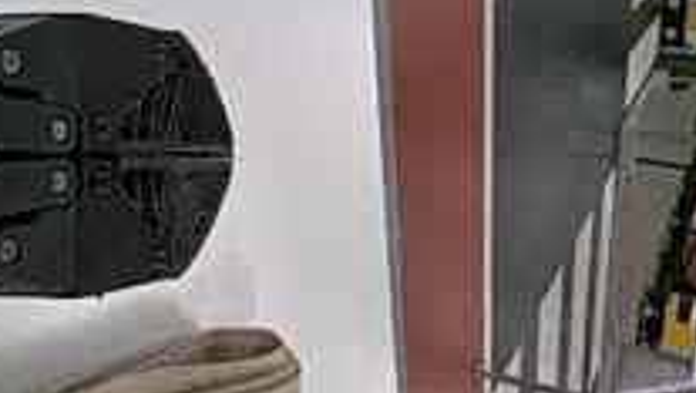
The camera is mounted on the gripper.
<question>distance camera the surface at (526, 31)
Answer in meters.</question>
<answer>3.68 m.</answer>
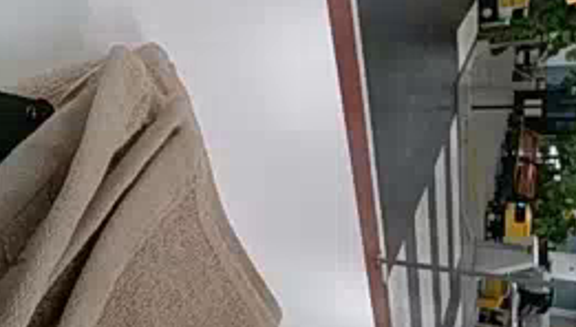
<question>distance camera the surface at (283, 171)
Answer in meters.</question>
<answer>0.37 m.</answer>
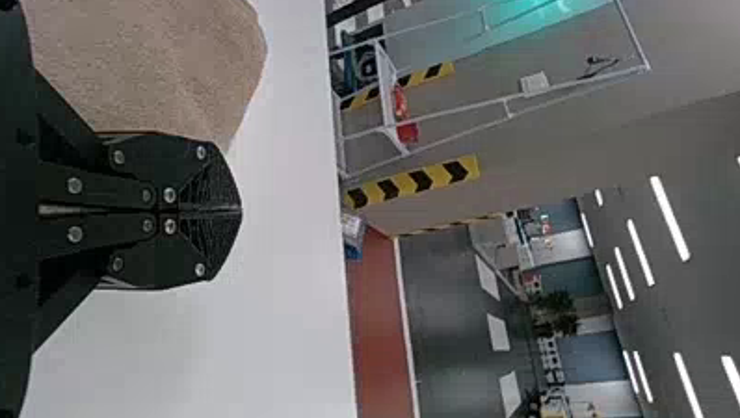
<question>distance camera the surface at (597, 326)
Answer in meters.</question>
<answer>13.08 m.</answer>
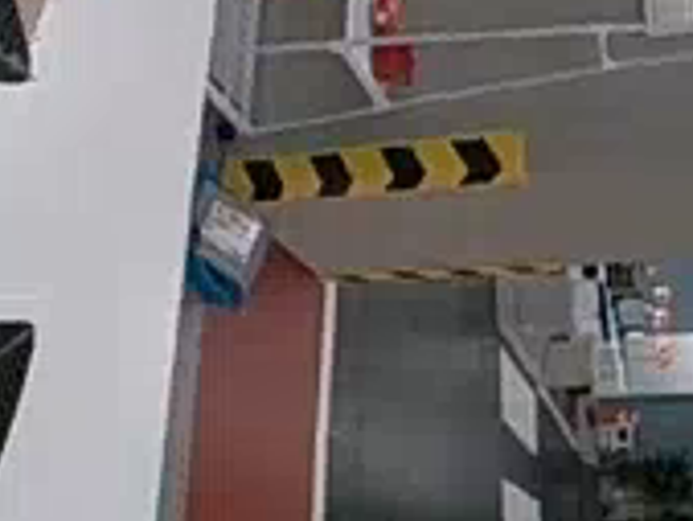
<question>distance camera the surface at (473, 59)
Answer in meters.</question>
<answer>2.24 m.</answer>
